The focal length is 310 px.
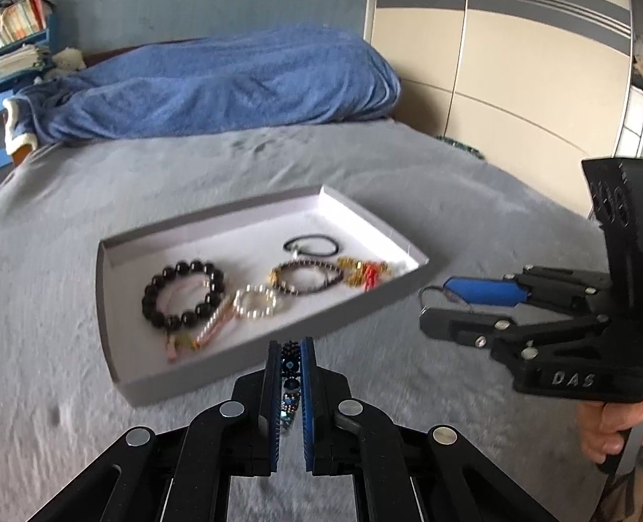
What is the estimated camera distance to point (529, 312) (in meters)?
0.285

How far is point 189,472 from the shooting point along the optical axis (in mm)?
47

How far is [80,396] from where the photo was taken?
6.35 inches

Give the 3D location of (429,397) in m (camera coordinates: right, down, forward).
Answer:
(0.085, 0.103, 0.209)

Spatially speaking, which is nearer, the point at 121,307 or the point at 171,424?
the point at 171,424

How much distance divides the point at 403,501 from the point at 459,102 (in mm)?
1723

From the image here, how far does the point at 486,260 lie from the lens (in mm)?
380

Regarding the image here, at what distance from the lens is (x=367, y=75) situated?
36.92 inches

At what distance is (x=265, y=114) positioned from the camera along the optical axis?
0.887 metres

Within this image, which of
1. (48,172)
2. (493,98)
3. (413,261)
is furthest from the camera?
(493,98)

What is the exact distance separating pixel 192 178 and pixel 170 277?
27.7cm

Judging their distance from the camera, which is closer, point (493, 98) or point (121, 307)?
point (121, 307)

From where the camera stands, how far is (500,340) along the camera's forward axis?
12.5 centimetres

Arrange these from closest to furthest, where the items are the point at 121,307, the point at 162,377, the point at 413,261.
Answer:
the point at 162,377, the point at 121,307, the point at 413,261

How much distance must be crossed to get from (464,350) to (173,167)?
563 mm

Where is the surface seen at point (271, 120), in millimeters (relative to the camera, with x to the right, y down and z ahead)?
(-151, -453, 900)

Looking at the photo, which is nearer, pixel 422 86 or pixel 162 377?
pixel 162 377

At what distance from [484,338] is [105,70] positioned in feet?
4.465

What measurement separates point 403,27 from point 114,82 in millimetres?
1633

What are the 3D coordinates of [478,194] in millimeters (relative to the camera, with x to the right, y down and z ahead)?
(338, -144, 582)

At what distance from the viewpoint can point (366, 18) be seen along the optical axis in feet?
5.284

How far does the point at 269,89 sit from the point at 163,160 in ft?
1.719

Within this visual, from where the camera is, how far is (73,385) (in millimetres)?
166
